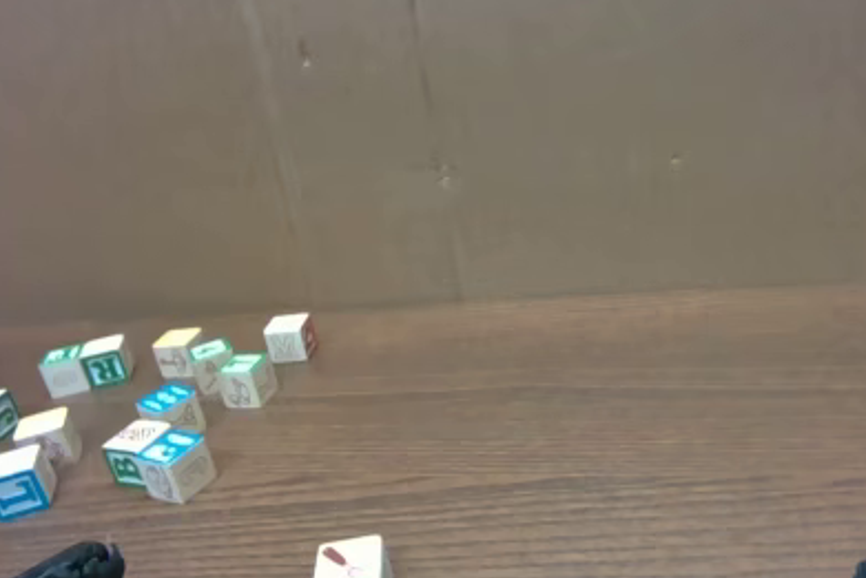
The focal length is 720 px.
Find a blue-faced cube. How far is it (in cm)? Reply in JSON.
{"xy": [18, 475], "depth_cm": 43.1}
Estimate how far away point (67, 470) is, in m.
0.482
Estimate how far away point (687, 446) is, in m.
0.420
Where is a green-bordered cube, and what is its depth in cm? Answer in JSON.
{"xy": [244, 377], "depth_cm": 51.7}
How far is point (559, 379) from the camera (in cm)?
50.6
